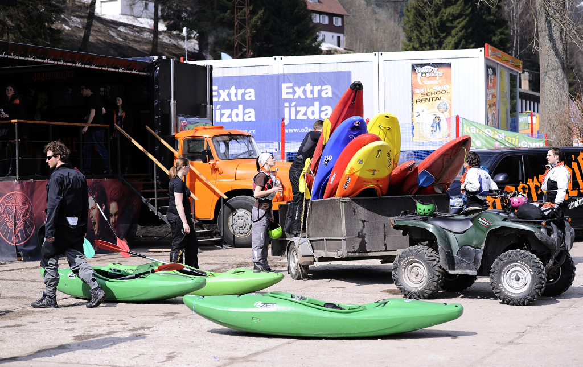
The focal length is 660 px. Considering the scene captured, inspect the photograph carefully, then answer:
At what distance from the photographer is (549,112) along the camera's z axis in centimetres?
1962

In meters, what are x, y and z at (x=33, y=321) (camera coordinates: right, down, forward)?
(-2.61, 1.40, 6.73)

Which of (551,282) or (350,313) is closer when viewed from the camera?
(350,313)

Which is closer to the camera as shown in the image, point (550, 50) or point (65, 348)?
point (65, 348)

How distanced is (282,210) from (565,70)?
12.8 meters

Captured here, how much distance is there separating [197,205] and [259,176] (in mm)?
4889

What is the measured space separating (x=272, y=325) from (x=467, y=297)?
10.2ft

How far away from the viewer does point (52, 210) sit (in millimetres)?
7289

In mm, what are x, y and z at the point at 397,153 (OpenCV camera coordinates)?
(1476, -422, 9266)

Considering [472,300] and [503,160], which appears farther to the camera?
[503,160]

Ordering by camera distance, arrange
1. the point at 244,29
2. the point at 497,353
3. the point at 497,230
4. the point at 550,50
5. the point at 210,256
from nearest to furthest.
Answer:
the point at 497,353, the point at 497,230, the point at 210,256, the point at 550,50, the point at 244,29

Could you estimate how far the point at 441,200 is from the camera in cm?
911

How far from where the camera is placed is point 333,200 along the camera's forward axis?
8.69 meters

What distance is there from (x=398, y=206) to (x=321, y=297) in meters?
1.74

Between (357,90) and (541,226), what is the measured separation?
4.27m

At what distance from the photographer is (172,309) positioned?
7320 mm

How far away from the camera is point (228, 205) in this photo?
13898 mm

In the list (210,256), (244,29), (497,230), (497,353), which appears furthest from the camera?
(244,29)

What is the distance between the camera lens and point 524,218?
7.34 meters

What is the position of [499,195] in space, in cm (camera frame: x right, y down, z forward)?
(267, 15, 851)

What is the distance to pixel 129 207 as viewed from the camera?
1393 cm

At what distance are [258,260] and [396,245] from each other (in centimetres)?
214

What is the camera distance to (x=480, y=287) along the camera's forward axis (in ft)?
28.4
